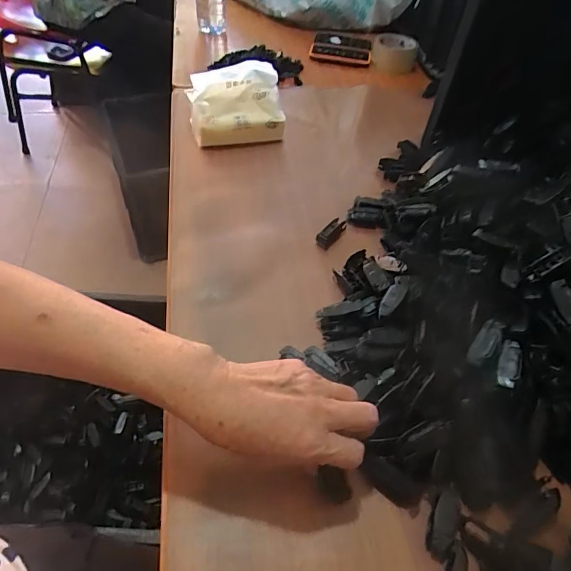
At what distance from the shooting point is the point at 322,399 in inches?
12.17

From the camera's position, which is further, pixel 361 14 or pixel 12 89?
pixel 12 89

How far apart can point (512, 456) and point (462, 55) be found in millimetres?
509

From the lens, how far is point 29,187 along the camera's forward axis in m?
1.515

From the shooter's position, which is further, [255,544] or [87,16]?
[87,16]

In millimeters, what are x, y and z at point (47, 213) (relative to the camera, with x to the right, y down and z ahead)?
(-832, -253, 1520)

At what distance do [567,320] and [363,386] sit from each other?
0.205 metres

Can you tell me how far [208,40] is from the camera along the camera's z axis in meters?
0.974

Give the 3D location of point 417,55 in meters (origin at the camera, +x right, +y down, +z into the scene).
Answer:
(0.291, -0.509, 0.961)

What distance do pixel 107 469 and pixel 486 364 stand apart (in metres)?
0.739

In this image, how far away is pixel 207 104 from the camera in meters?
0.640

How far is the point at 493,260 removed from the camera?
17.95 inches

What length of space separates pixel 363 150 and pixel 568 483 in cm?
51.8

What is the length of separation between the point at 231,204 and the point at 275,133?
0.594 ft

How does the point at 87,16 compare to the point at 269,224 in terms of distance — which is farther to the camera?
the point at 87,16

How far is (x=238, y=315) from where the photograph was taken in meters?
0.463

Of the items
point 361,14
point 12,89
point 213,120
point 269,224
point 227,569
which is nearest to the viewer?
point 227,569

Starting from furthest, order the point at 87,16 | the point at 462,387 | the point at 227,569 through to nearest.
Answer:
the point at 87,16 → the point at 462,387 → the point at 227,569

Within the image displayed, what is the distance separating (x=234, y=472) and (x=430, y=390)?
176 millimetres

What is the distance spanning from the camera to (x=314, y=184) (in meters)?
0.640

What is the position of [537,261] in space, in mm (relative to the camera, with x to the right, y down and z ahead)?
(255, -25, 441)

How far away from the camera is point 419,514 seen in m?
0.342

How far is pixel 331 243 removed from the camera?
0.544 meters
